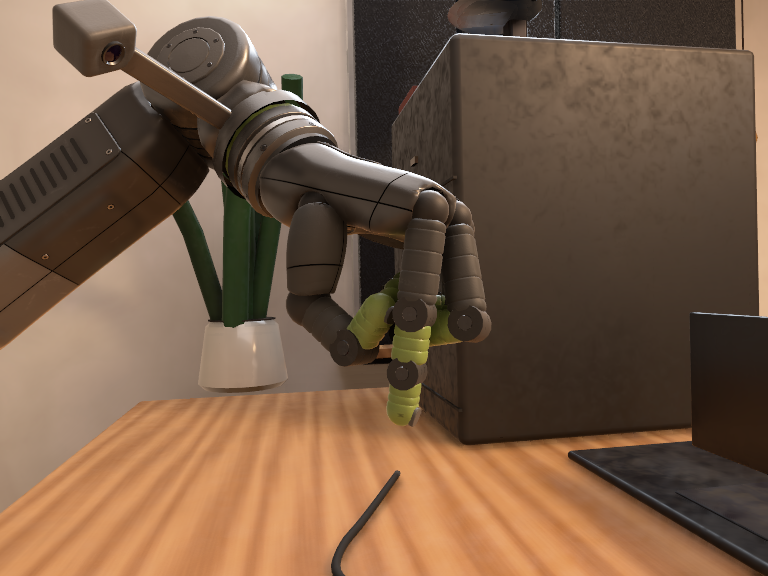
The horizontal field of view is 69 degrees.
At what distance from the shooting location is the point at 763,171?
2.78 metres

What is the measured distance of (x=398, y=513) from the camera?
2.857 ft

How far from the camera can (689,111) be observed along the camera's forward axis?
130.0 cm

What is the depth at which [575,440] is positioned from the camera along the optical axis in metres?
1.24

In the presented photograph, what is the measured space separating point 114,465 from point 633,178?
4.212ft

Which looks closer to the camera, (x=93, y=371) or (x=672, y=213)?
(x=672, y=213)

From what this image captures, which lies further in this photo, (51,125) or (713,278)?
(51,125)

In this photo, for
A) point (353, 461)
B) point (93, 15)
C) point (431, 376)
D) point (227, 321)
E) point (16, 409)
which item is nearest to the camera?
point (93, 15)

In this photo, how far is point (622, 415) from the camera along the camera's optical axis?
1.27 m

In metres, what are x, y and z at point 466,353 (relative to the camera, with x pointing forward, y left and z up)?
(1.206, -0.178, -0.141)

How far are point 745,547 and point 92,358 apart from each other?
2.23m

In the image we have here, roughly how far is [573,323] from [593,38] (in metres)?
1.75

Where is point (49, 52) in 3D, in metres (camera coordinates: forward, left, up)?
(2.205, 1.319, 0.929)

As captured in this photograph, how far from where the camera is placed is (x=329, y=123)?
2400 mm

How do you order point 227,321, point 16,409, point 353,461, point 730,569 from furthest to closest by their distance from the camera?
point 16,409 → point 227,321 → point 353,461 → point 730,569

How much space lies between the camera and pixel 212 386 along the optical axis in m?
1.91

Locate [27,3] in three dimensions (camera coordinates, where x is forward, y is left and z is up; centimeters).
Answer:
(219.1, 139.7, 111.5)

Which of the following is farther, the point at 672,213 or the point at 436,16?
the point at 436,16

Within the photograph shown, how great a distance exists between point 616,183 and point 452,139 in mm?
391

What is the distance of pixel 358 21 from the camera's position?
2.27 metres

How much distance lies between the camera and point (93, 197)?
0.31m

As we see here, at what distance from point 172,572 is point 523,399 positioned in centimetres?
78.5

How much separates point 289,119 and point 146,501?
0.87m
